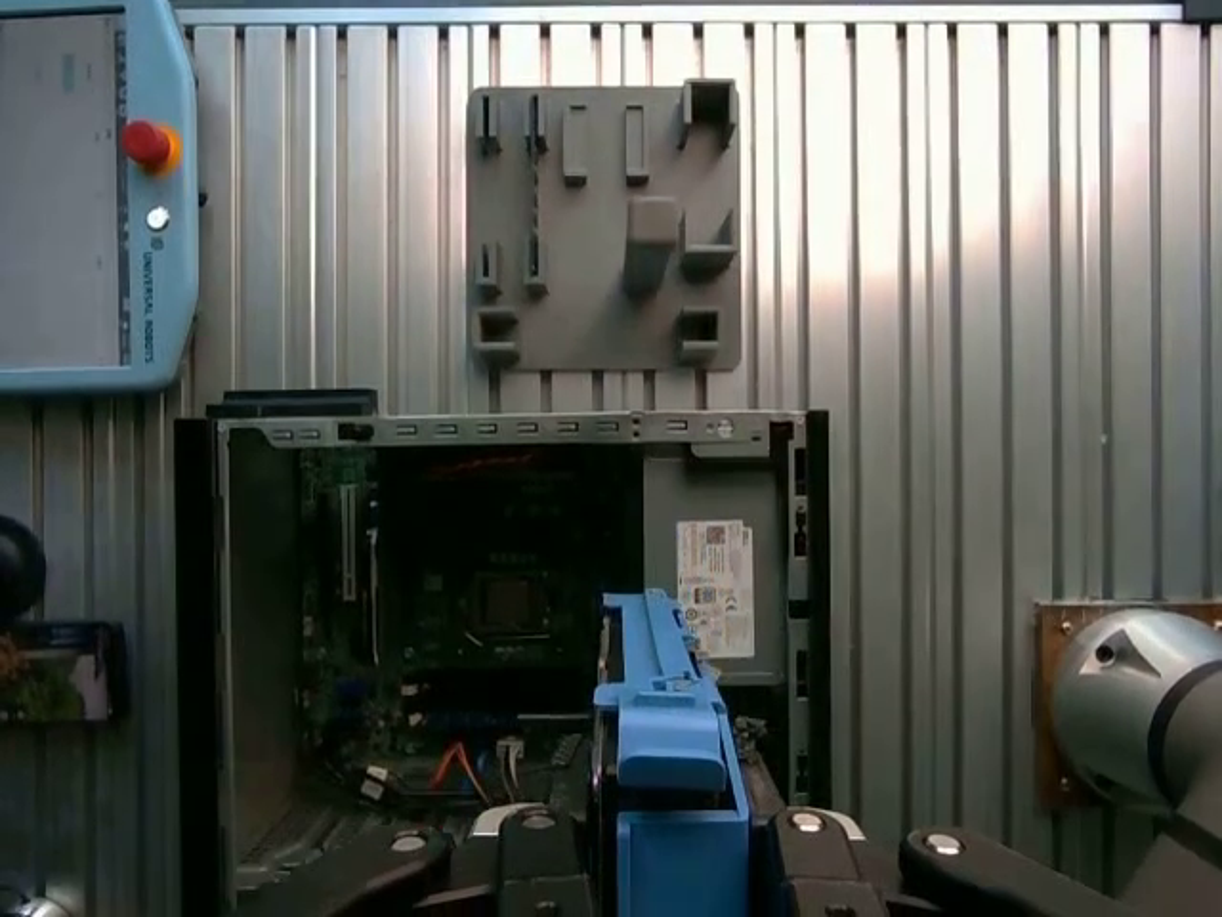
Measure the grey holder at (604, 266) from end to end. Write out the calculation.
True span ≈ 21.4 cm
Endpoints: (605, 88), (605, 369)
Apparent span = 369 - 88 = 281 px
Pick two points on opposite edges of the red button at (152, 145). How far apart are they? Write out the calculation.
True span ≈ 3.1 cm
Endpoints: (123, 145), (170, 145)
Apparent span = 170 - 123 = 47 px
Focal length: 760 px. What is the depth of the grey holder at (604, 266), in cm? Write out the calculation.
Distance from the camera = focal length · true span / apparent span = 760 · 21.4 / 281 = 57.9 cm
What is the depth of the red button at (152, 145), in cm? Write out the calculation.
Distance from the camera = focal length · true span / apparent span = 760 · 3.1 / 47 = 50.1 cm
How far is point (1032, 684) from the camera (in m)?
0.586
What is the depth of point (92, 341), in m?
0.549
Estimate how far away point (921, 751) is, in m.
0.586
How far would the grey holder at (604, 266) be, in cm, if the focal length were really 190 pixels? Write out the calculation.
Distance from the camera = focal length · true span / apparent span = 190 · 21.4 / 281 = 14.5 cm
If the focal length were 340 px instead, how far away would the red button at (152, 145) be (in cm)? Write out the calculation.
Distance from the camera = focal length · true span / apparent span = 340 · 3.1 / 47 = 22.4 cm
